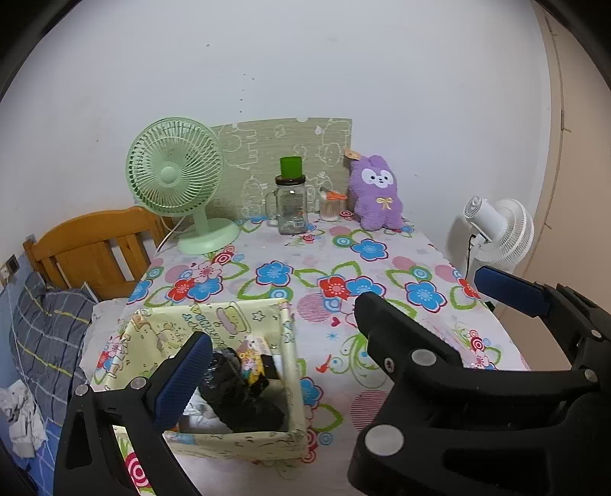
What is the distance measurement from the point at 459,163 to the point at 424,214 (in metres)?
0.241

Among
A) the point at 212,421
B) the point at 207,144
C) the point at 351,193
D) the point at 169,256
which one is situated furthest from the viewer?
the point at 351,193

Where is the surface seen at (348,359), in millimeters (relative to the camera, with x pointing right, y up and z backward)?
(55, -124, -295)

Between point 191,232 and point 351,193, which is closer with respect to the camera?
point 191,232

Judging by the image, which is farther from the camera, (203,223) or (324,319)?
(203,223)

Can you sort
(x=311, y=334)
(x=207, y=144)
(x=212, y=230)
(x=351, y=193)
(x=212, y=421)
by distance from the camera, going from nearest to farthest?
(x=212, y=421) < (x=311, y=334) < (x=207, y=144) < (x=212, y=230) < (x=351, y=193)

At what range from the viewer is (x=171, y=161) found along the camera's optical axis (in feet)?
1.155

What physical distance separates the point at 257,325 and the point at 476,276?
22.6cm

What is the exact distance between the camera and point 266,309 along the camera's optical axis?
0.254 meters

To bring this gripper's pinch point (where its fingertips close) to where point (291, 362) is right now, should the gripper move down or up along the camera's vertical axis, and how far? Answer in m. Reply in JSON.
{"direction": "down", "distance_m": 0.048}

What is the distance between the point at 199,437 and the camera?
126mm

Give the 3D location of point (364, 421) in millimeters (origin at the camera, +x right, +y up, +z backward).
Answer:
(65, -177, -221)

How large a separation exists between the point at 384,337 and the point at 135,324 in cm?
28.0

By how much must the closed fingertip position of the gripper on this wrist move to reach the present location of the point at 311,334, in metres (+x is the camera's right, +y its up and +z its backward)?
(0.005, -0.063, -0.202)

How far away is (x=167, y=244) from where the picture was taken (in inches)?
22.56

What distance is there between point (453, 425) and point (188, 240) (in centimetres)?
61.5

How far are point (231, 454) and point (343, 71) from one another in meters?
0.785

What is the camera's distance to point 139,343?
0.220 m

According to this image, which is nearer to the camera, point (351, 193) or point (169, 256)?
point (169, 256)

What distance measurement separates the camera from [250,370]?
23.3 cm

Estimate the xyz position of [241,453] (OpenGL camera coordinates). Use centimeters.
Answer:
(-5.8, -16.2, -15.0)

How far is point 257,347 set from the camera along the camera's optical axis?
248mm

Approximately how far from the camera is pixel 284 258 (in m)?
0.497

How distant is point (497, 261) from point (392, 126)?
1.801 feet

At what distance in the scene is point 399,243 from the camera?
538mm

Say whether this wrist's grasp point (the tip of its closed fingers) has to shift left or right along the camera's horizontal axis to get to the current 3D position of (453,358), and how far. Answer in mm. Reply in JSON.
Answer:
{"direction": "right", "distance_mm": 39}

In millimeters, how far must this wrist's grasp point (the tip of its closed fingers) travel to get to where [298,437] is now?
87
